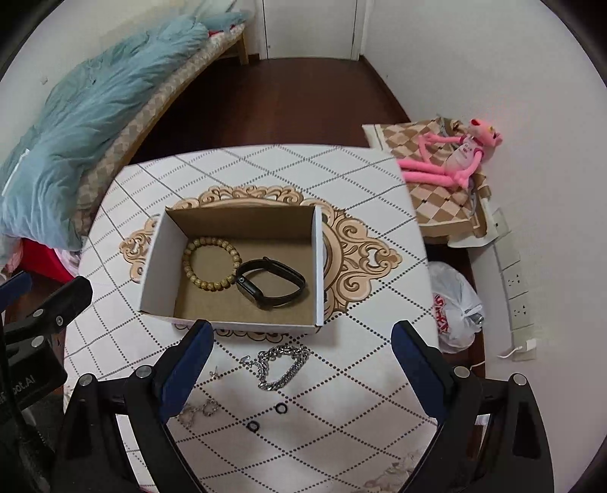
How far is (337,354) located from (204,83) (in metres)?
2.070

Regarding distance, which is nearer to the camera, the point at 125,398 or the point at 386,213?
the point at 125,398

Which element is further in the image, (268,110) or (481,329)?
(268,110)

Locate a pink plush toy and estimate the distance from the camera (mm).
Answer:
(455,159), 558 mm

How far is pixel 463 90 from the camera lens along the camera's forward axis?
525 millimetres

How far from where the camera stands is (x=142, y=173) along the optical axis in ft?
1.175

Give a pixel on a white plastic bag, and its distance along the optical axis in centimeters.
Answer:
(453, 307), 51.4 centimeters

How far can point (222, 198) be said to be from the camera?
32.3 cm

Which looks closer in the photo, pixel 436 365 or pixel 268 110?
pixel 436 365

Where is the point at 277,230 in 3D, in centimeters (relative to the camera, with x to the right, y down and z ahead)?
(-2.8, -3.2, 27.1)

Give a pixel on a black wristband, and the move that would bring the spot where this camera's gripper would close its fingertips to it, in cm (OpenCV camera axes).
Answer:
(270,283), offset (-3.7, -0.7, 14.0)

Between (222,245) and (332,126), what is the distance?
1.072m

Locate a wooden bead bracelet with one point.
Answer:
(211, 262)

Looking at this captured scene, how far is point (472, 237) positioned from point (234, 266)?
66.5cm

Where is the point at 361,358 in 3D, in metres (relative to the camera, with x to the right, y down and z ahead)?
(0.065, 0.111, 0.234)

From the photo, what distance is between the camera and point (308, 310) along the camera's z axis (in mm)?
256

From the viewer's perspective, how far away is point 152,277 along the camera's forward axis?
210mm

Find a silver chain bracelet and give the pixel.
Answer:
(283, 366)

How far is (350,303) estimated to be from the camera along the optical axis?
0.854ft

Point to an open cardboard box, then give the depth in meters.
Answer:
(156,262), 0.218 meters

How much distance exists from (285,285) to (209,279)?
9.4 cm

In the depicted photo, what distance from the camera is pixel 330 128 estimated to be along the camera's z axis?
3.496 ft

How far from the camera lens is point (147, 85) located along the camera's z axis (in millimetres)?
468
